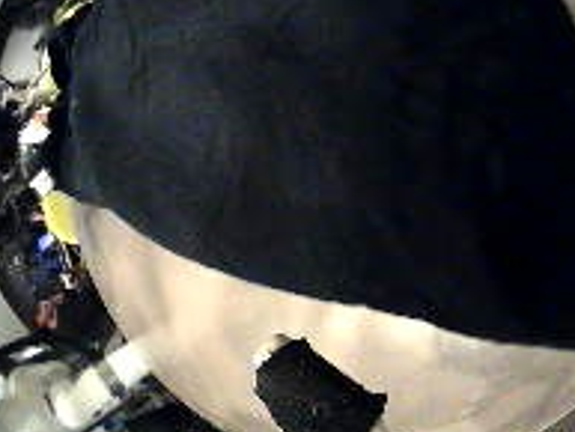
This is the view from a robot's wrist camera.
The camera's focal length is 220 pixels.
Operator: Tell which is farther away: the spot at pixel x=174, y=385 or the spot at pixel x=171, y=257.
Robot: It would be the spot at pixel x=174, y=385.
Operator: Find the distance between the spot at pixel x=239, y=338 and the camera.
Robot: 14.5 cm from the camera.
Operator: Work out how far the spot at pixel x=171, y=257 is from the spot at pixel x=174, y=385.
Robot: ~29.1 cm
